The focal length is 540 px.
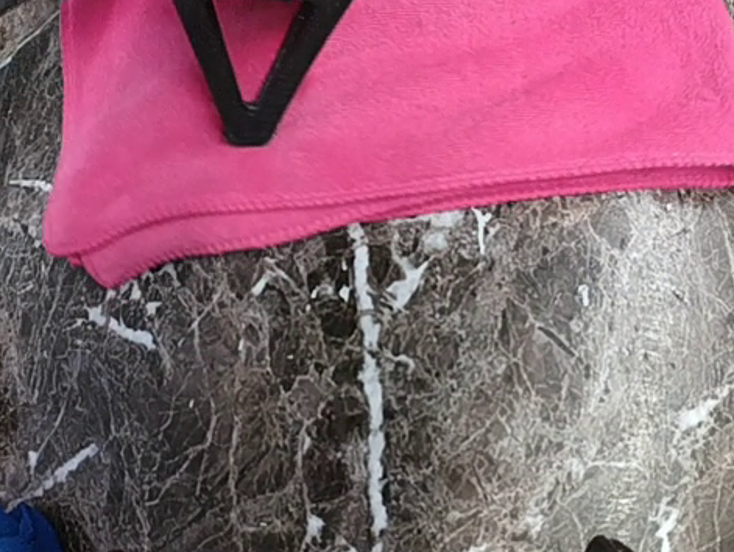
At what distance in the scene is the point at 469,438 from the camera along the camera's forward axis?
0.183 metres

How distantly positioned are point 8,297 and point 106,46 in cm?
13.1

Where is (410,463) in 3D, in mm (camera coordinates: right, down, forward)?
(16, 68, 185)

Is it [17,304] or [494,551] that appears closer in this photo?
[494,551]

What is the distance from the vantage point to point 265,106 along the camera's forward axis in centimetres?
19.1

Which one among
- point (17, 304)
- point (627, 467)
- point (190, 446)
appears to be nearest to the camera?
point (627, 467)

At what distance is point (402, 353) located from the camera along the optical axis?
19.2cm

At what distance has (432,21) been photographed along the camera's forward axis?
20.4cm

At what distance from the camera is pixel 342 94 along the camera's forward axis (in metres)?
0.203

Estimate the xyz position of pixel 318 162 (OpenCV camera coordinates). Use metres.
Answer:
(-0.018, -0.043, 0.200)

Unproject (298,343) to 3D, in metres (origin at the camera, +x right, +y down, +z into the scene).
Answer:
(-0.026, 0.025, 0.198)

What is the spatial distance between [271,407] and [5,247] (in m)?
0.164

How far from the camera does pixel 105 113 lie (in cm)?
21.4

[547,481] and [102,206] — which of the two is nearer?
[547,481]

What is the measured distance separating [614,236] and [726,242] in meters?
0.050

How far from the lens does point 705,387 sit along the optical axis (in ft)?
0.567

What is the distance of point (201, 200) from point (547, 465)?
0.165 m

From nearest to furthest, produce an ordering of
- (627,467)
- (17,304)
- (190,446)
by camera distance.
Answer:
(627,467) < (190,446) < (17,304)

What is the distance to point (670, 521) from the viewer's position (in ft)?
0.546

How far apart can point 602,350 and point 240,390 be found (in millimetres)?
137

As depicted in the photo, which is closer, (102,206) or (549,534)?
(549,534)

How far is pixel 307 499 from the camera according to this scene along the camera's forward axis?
7.40 inches

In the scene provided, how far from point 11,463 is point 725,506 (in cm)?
31.8
